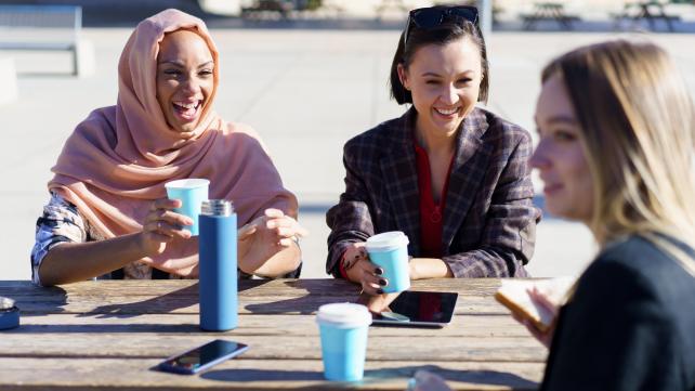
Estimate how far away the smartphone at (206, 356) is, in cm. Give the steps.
Opposite edges: (153, 369), (248, 346)
True size across the line of sight ≈ 22.4 cm
Apparent size = √((248 - 153)² + (369 - 346)²) = 98 px
Focal length ≈ 1010 px
Distance from the camera = focal length · true size / apparent size = 1010 · 22.4 / 98 = 230.9 cm
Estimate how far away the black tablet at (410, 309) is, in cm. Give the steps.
Opposite edges: (372, 314), (452, 318)
True size across the line of sight ≈ 21.0 cm
Apparent size = √((452 - 372)² + (318 - 314)²) = 80 px
Distance from the camera = focal length · true size / apparent size = 1010 · 21.0 / 80 = 265.1 cm
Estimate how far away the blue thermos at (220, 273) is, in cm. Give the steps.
Opposite edges: (217, 199), (219, 331)
True size across the line of sight ≈ 31.5 cm
Apparent size = √((219 - 217)² + (331 - 199)²) = 132 px
Distance from the camera = focal length · true size / apparent size = 1010 · 31.5 / 132 = 241.0 cm
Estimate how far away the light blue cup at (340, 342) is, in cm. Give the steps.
Opposite edges: (344, 302), (344, 382)
True size across the line of sight ≈ 16.9 cm
Apparent size = 382 - 302 = 80 px
Distance from the camera = focal length · true size / apparent size = 1010 · 16.9 / 80 = 213.4 cm
